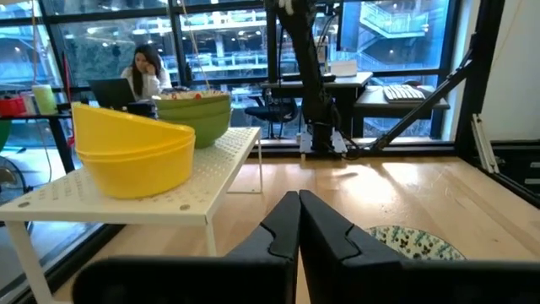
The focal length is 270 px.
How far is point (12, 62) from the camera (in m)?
3.105
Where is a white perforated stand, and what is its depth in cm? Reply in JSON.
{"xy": [68, 201], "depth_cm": 27.2}
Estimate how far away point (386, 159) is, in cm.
71.9
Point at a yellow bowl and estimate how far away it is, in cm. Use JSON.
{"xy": [136, 177], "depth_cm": 26.3}
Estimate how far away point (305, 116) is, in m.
0.699
